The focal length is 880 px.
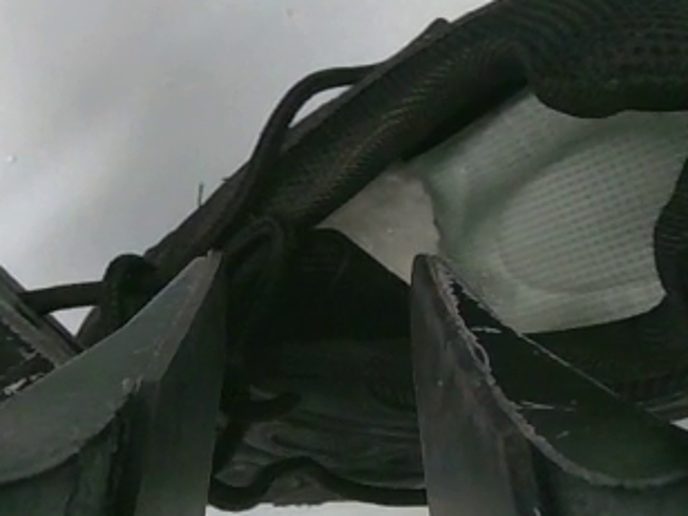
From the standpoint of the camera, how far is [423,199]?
0.574 feet

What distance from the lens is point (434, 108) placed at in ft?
0.48

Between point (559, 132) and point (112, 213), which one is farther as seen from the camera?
point (112, 213)

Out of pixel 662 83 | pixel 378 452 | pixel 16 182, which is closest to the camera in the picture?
pixel 662 83

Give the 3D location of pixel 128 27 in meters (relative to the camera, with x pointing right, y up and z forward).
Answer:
(-0.081, 0.087, 0.322)

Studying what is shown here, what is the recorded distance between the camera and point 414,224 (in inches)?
6.94

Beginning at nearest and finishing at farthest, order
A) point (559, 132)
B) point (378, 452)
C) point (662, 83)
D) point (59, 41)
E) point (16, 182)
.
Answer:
point (662, 83)
point (559, 132)
point (378, 452)
point (59, 41)
point (16, 182)

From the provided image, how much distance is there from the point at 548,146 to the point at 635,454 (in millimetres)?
97

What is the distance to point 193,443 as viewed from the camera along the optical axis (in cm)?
11.0

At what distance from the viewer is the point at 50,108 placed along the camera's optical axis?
0.36 meters

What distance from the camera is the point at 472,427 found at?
0.09 metres

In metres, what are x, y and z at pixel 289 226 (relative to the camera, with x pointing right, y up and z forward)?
(-0.010, 0.006, 0.160)

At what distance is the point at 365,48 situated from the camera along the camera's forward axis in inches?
10.25

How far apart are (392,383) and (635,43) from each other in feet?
0.26

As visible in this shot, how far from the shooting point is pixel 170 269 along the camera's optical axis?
0.17 m

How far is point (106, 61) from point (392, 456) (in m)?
0.22

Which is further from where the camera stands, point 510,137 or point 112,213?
point 112,213

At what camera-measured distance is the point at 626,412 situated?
3.43 inches

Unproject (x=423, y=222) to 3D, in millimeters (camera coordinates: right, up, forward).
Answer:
(16, 7, 176)

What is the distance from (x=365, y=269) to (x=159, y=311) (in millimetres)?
55

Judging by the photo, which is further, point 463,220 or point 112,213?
point 112,213

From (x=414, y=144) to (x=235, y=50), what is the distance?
154mm

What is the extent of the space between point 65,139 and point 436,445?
0.28 meters
